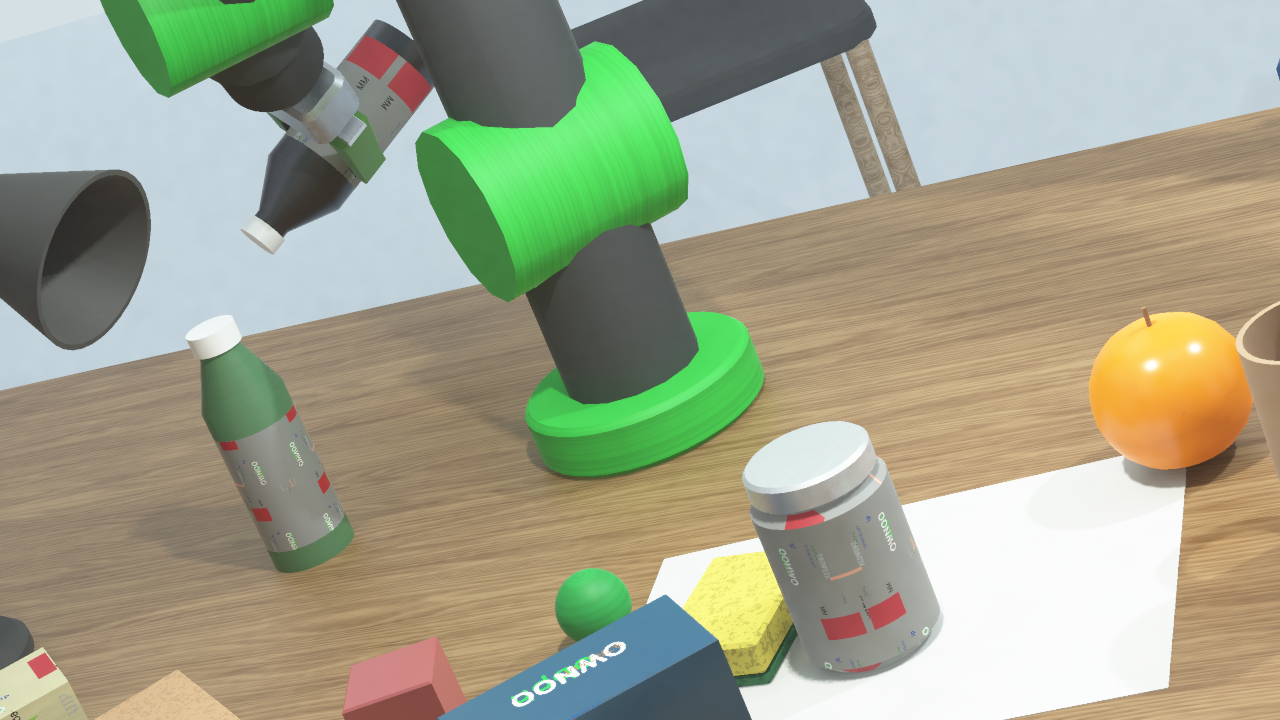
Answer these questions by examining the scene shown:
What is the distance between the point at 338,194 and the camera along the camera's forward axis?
6.496ft

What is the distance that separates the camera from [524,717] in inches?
48.77

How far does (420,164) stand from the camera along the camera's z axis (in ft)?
5.29

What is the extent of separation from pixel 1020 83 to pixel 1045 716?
283.1 cm

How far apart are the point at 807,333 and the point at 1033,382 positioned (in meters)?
0.21

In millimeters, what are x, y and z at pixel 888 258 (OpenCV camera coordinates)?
(158, -65, 1756)

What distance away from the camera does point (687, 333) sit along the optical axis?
5.353 ft

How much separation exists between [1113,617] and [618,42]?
6.555ft

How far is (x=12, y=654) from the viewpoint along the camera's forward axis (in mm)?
1664

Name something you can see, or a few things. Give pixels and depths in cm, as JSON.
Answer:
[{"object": "ball", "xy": [591, 602], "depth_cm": 140.4}, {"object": "bottle", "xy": [267, 451], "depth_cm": 162.6}]

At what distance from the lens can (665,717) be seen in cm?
123.8

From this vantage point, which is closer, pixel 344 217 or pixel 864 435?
pixel 864 435

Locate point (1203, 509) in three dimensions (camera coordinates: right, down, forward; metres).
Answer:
(0.270, 0.072, 1.324)

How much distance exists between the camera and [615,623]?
128.8 cm

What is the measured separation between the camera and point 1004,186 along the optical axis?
179.3cm

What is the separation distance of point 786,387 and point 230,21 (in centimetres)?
42.2

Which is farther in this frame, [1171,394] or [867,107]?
[867,107]

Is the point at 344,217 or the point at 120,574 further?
the point at 344,217
